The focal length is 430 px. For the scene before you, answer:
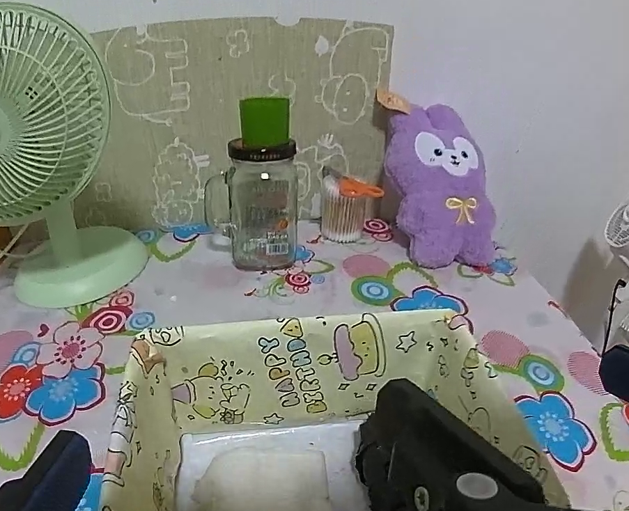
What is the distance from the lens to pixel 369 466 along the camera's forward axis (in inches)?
9.08

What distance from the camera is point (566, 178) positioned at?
66.7 cm

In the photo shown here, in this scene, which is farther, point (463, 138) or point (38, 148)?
point (463, 138)

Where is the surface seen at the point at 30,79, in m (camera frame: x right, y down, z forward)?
(-0.216, -0.150, 0.265)

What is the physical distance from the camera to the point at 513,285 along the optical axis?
48.8 cm

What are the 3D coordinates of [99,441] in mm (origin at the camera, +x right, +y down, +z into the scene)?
(-154, 132, 260)

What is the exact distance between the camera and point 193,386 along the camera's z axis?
0.792 feet

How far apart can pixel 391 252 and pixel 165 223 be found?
0.313 meters

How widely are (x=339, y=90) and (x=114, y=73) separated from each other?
0.959 ft

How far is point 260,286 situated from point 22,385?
0.262m

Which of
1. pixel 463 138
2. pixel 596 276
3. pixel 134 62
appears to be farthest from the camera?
pixel 596 276

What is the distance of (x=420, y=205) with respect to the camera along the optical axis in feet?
1.656

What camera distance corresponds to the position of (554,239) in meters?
0.723

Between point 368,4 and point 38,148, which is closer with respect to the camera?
point 38,148

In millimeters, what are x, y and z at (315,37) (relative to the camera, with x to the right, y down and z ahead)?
(8, -283, 505)

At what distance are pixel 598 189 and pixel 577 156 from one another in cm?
9.6

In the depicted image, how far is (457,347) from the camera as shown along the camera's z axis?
0.244m

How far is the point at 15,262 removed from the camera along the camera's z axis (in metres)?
0.480

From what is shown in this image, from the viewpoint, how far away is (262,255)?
46.9cm

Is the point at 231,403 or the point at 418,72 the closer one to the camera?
the point at 231,403

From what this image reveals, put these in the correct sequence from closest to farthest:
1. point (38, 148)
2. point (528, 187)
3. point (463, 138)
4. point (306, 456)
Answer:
point (306, 456)
point (38, 148)
point (463, 138)
point (528, 187)

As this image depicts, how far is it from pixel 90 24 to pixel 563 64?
0.693 m

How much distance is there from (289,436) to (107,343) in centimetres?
20.4
